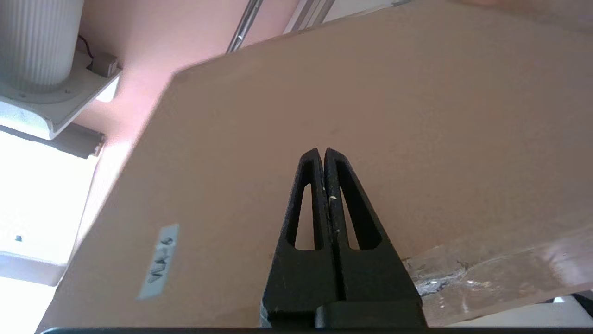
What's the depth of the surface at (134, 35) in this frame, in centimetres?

98.0 centimetres.

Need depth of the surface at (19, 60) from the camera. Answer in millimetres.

678 millimetres.

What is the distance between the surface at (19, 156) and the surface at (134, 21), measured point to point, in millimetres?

807 millimetres.

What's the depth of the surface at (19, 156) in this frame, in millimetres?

1229 millimetres.

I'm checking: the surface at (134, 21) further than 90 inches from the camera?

No.

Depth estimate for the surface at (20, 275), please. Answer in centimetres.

146.6 centimetres.

